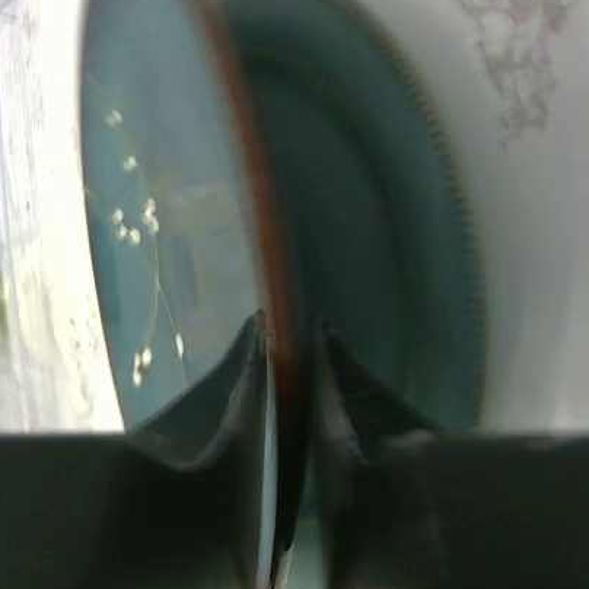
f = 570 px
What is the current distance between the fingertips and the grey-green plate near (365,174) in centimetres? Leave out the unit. 4.9
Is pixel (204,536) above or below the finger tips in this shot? below
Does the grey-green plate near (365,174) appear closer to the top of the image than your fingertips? yes
